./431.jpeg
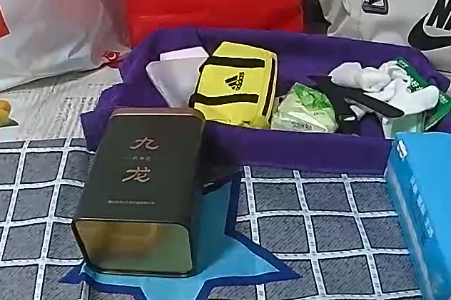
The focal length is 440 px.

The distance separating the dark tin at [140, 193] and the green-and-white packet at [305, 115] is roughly 18.4 cm.
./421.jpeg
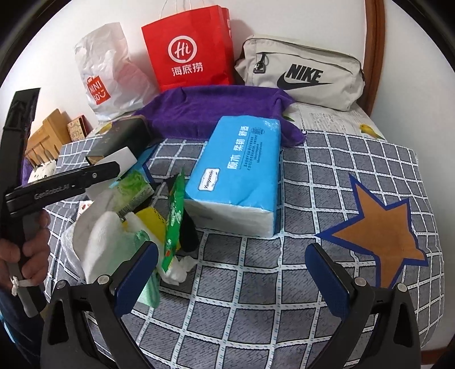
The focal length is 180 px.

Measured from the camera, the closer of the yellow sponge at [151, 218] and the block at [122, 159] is the yellow sponge.
